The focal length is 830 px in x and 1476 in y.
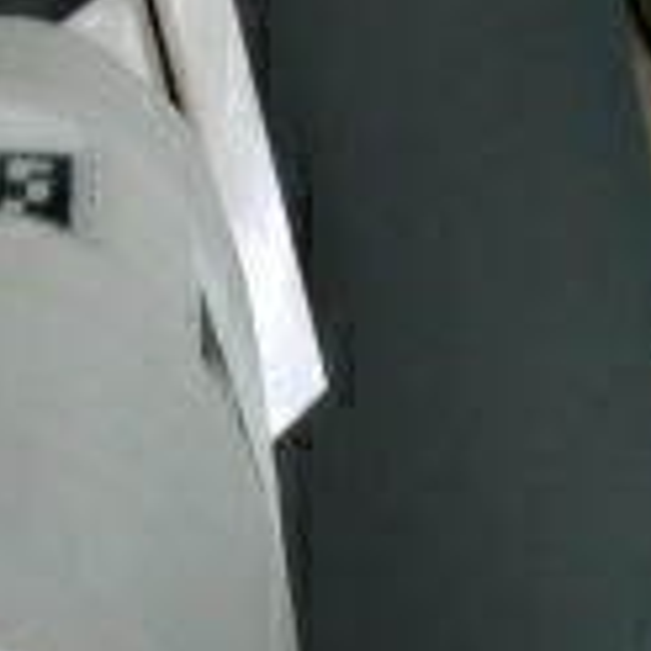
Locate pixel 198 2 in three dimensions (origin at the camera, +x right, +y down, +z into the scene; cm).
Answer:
(-4.3, -6.1, 28.1)

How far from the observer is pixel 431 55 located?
34.5 centimetres

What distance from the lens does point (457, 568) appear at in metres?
0.362

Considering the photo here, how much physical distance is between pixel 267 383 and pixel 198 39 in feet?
0.237

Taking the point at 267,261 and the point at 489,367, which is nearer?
the point at 267,261

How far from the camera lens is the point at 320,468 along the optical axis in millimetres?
339

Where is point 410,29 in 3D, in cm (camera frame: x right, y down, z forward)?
(3.3, -6.7, 34.1)

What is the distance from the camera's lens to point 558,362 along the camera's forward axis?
37.2cm

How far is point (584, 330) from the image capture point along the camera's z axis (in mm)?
375

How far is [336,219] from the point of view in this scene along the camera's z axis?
1.099ft

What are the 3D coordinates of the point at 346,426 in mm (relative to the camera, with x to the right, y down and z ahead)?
(9, 23, 341)

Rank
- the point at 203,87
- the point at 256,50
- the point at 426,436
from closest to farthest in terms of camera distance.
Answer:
1. the point at 203,87
2. the point at 256,50
3. the point at 426,436

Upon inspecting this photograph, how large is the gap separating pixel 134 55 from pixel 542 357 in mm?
188

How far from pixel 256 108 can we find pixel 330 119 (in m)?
0.049

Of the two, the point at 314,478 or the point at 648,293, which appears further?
the point at 648,293

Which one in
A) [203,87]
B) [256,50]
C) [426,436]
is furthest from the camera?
[426,436]

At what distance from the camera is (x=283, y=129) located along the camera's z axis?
326 mm

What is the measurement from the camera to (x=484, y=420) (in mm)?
362

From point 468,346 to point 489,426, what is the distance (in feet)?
0.072

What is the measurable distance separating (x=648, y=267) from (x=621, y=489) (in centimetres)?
5.6

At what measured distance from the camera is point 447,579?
360 mm

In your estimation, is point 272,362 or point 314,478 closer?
point 272,362
